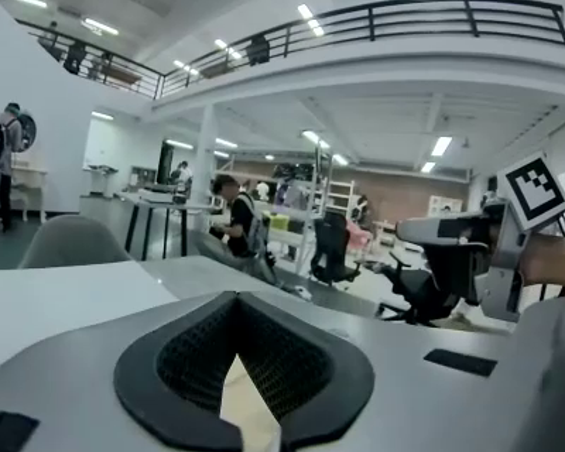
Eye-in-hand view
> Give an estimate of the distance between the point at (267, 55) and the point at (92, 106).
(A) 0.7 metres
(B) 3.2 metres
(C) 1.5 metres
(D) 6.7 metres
B
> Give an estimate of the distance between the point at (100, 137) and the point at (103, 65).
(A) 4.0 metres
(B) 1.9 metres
B
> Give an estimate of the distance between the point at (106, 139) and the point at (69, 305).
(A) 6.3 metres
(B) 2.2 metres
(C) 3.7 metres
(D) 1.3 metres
A
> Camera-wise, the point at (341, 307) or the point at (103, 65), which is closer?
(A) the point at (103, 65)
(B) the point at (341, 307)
B
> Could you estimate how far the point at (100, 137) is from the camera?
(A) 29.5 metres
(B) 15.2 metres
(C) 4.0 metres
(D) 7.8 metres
C
